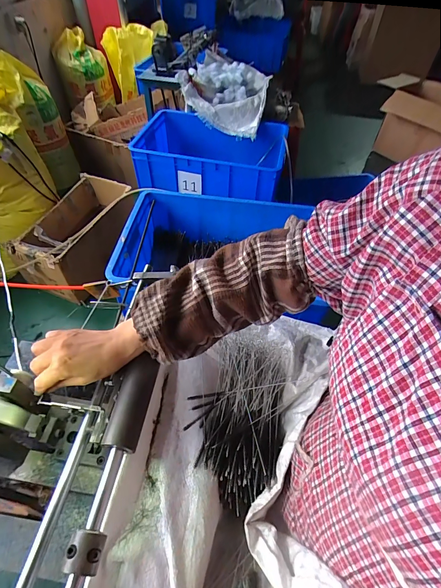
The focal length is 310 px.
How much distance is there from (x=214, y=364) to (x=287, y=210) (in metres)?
0.681

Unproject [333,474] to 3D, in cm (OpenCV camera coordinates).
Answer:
(13.3, 21.2, 36.3)

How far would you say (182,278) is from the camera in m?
0.447

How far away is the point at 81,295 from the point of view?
1.360m

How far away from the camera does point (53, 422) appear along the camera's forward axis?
441 millimetres

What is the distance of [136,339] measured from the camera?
42.8 centimetres

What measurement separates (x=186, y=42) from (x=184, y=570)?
1921 millimetres

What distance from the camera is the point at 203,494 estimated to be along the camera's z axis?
43.9cm

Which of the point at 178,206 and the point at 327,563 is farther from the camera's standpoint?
the point at 178,206

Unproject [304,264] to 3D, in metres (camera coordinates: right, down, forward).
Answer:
(0.101, -0.036, 0.372)

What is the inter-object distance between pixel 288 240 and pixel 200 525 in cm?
39.5

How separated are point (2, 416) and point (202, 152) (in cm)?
121.5

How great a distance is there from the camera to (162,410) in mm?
506

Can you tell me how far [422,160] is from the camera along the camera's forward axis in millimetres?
274

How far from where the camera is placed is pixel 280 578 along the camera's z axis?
1.210 feet

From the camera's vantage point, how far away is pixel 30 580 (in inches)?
12.68

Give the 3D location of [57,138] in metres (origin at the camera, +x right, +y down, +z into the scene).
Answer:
(-0.809, -0.773, 1.532)

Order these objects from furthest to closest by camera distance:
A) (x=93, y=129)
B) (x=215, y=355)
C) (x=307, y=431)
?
(x=93, y=129) → (x=215, y=355) → (x=307, y=431)

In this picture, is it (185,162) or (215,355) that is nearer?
(215,355)

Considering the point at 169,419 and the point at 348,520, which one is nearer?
the point at 348,520

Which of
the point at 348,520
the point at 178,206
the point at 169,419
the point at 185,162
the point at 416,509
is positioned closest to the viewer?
the point at 416,509

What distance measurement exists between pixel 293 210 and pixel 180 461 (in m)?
0.857

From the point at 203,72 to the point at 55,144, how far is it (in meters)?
0.798
